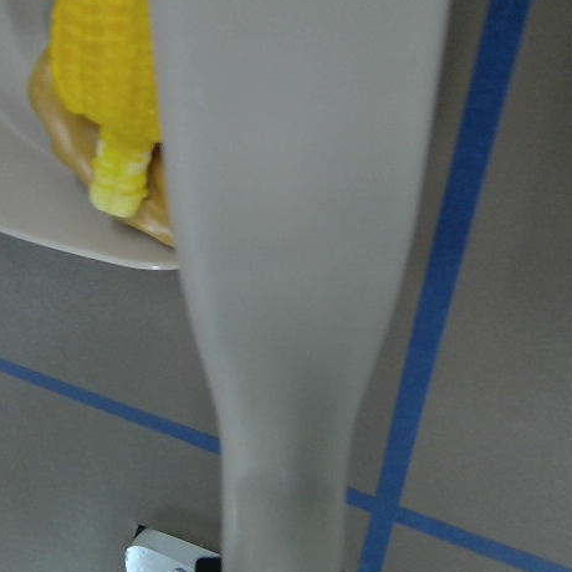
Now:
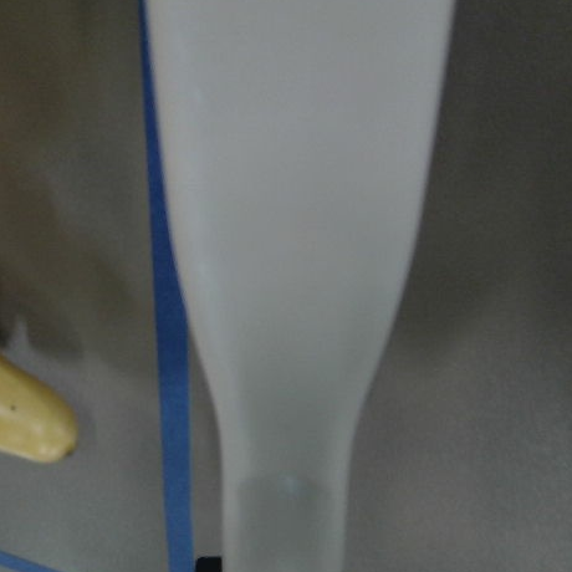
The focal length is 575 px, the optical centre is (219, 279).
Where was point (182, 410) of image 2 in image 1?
[448, 292]
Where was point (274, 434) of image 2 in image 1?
moved
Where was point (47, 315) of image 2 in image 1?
hidden
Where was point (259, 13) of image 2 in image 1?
out of view
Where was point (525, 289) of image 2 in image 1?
out of view
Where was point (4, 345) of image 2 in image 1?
hidden
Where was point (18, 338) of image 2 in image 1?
hidden
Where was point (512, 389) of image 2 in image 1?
out of view
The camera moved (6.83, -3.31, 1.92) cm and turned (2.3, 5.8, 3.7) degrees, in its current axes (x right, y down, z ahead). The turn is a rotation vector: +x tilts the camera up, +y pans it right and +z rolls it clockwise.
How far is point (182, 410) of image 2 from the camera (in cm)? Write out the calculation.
Match in image 1: (448, 292)
Lens distortion: small
Corrected for the turn = (448, 292) rotated by (-2.3, -5.8, -3.7) degrees = (384, 302)
Disparity in x = 384 - 182 = 202 px
Pixels from centre = 384 - 219 = 165 px
Depth = (focal length * move right - pixels from centre * move ahead) / disparity = (575 * 6.83 - 165 * 1.92) / 202 = (3927.25 - 316.8) / 202 = 3610.45 / 202 = 17.9 cm
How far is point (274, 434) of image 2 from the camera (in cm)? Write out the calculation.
Match in image 1: it moved, so can't triangulate
Depth by eye ~ 11.0 cm
